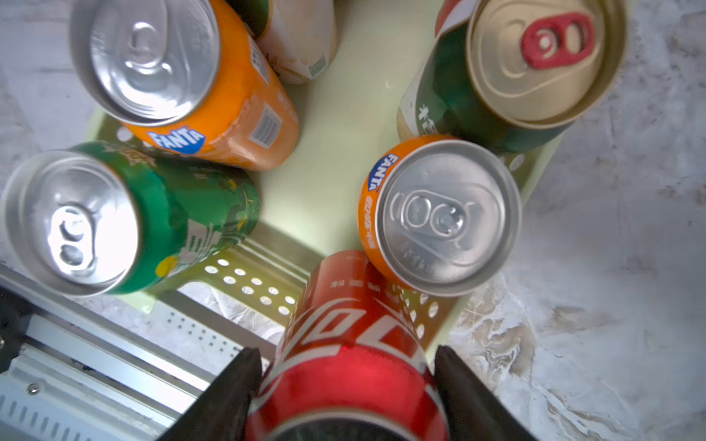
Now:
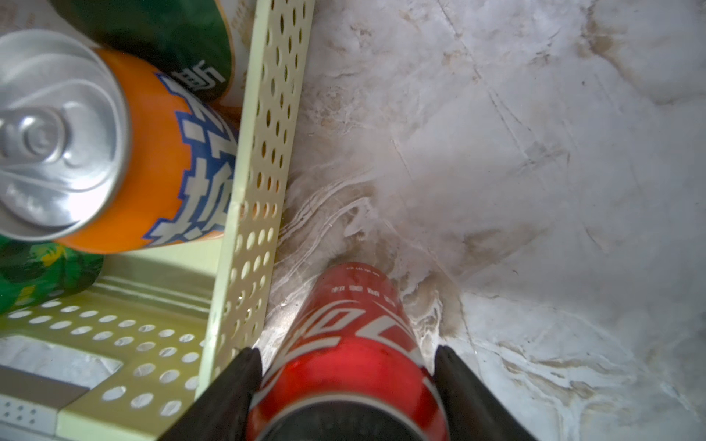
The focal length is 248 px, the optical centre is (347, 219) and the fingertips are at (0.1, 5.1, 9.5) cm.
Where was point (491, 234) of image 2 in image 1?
[576, 311]
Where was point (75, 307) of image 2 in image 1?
[226, 262]
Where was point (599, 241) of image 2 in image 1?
[649, 341]
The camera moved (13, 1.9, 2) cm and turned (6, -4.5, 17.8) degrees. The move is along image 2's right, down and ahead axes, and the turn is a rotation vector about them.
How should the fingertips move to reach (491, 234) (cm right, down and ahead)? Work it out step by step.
Match in image 1: (576, 311)
Lens distortion: small
Corrected for the turn = (576, 311) rotated by (-6, 4.5, -17.8) degrees = (647, 263)
Shift in x = 647 - 491 = 156 px
Pixels from centre = 647 - 347 = 300 px
Depth = (focal length * move right - pixels from centre * move ahead) / shift = (248 * 13 - 300 * 2) / 156 = (3224 - 600) / 156 = 2624 / 156 = 16.8 cm
Right of the camera = (x - centre x) * depth / focal length = (491 - 347) * 16.8 / 248 = 9.8 cm
Down from the camera = (y - centre y) * depth / focal length = (234 - 219) * 16.8 / 248 = 1.0 cm
Offset = (right, down, depth) - fingertips = (9.8, 1.0, 16.8) - (0.1, 5.1, 9.5) = (9.7, -4.1, 7.3) cm
Is that point where the fingertips would close? no
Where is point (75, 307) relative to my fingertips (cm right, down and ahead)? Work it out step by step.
Match in image 1: (226, 262)
Lens distortion: small
Corrected for the turn = (226, 262) rotated by (-6, 4.5, -17.8) degrees = (268, 319)
Shift in x = 268 - 75 = 193 px
Pixels from centre = 268 - 347 = -79 px
Depth = (focal length * move right - pixels from centre * move ahead) / shift = (248 * 13 - (-79) * 2) / 193 = (3224 - (-158)) / 193 = 3382 / 193 = 17.5 cm
Right of the camera ≈ -19.2 cm
Down from the camera ≈ 5.8 cm
Offset = (right, down, depth) - fingertips = (-19.2, 5.8, 17.5) - (0.1, 5.1, 9.5) = (-19.3, 0.7, 8.0) cm
Is that point where the fingertips would close? no
